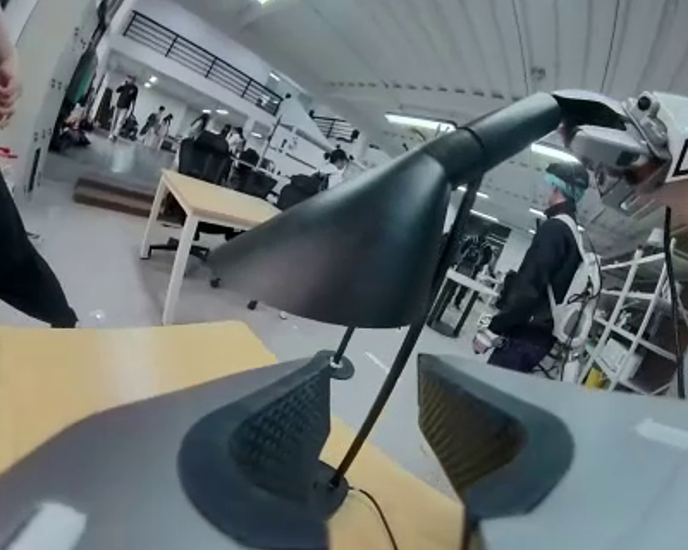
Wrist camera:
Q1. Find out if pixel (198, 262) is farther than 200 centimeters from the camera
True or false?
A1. True.

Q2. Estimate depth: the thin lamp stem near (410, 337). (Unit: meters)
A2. 0.236 meters or so.

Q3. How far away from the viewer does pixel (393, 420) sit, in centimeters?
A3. Maybe 155.6 centimeters.

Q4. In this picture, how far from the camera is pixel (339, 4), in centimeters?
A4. 174.4 centimeters.

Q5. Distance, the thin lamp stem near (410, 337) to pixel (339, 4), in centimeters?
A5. approx 310.5 centimeters

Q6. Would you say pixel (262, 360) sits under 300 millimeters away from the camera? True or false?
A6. False.

